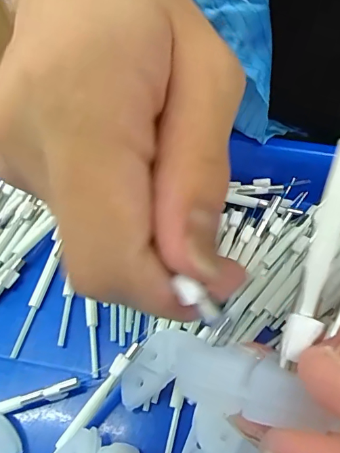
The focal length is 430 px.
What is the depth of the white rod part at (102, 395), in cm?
16.8
